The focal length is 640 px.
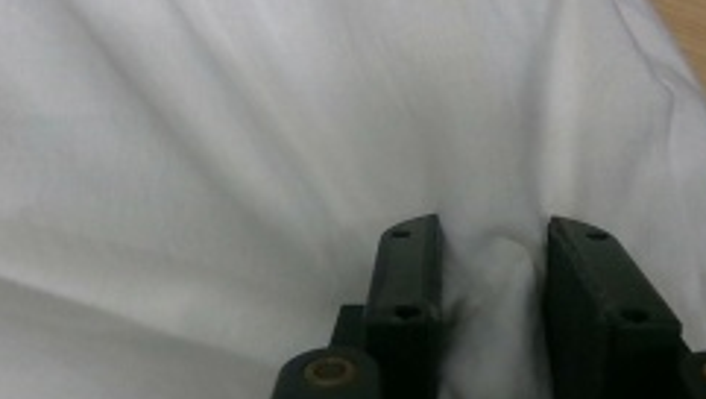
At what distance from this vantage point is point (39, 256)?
0.361 ft

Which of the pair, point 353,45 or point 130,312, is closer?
point 130,312

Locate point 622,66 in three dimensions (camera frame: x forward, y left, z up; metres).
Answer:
(0.125, -0.055, 0.027)

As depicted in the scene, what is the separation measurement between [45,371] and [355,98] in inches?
2.83

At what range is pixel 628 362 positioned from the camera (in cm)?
7.0

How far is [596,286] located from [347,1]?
0.089 meters

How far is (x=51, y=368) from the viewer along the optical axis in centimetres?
10.1

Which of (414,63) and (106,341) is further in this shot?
(414,63)

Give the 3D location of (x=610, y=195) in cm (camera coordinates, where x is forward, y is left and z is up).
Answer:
(11.1, -4.7, 0.1)

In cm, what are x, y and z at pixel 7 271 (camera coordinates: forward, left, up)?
(10.8, 5.5, -1.2)

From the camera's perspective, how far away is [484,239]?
112mm

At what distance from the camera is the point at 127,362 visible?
0.101 metres

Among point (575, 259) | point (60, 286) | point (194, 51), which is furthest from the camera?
point (194, 51)

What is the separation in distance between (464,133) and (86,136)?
70 millimetres

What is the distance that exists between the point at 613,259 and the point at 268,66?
79mm

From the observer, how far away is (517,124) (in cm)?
12.2

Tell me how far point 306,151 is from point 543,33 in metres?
0.056

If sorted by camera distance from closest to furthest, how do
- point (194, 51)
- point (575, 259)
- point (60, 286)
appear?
point (575, 259) < point (60, 286) < point (194, 51)

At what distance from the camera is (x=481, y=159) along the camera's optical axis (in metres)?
0.119

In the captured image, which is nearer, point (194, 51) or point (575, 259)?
point (575, 259)

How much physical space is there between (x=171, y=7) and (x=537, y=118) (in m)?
0.078

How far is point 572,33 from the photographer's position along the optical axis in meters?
0.132

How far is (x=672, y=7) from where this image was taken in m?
0.148
